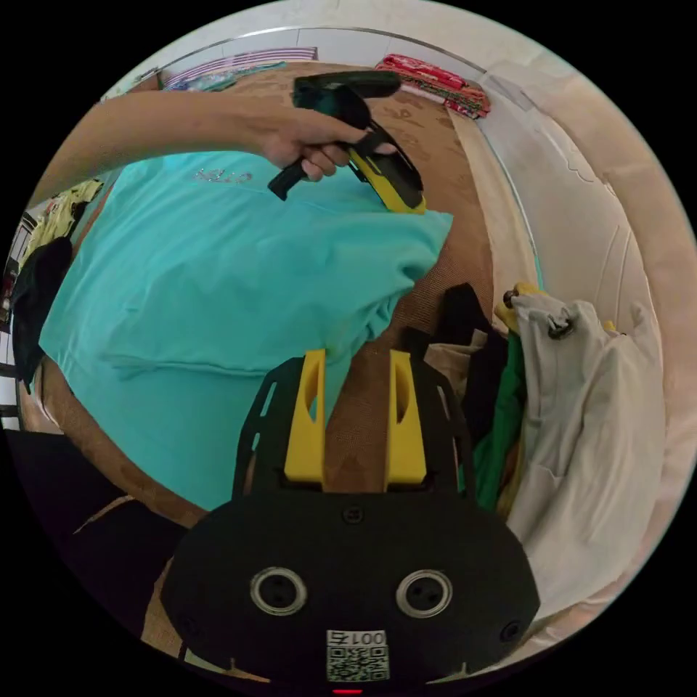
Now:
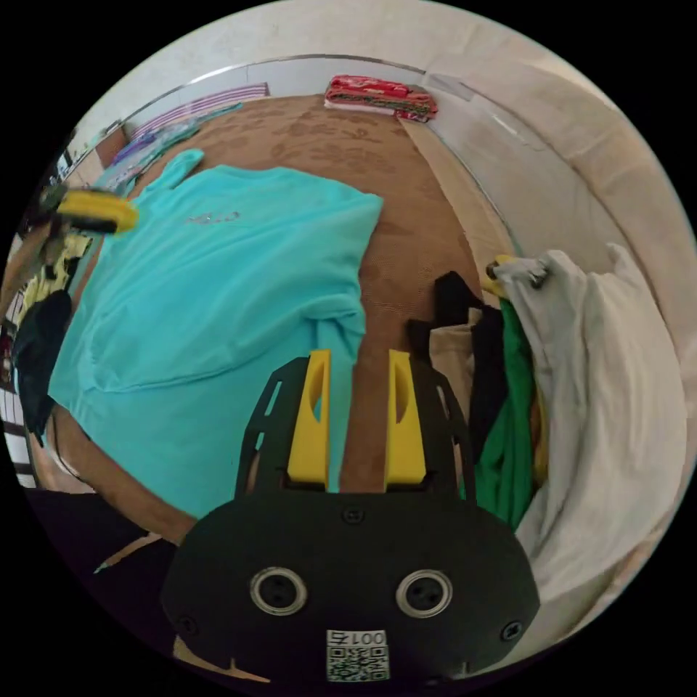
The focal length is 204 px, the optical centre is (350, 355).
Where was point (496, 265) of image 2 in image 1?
[515, 294]
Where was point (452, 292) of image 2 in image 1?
[461, 307]
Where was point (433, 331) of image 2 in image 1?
[430, 345]
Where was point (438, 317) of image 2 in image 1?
[439, 331]
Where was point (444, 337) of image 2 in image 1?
[441, 354]
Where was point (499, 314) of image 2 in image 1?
[505, 347]
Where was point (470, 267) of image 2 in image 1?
[486, 283]
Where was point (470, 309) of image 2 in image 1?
[476, 331]
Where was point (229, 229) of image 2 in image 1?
[238, 192]
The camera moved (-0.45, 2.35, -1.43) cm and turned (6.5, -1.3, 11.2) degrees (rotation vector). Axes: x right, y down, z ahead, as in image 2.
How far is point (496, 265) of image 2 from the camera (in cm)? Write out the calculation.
Same point in image 1: (515, 294)
Lens distortion: too large to triangulate
Estimated depth ≈ 17.2 cm
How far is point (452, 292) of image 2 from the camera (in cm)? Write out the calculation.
Same point in image 1: (461, 307)
Lens distortion: too large to triangulate
Estimated depth ≈ 24.2 cm
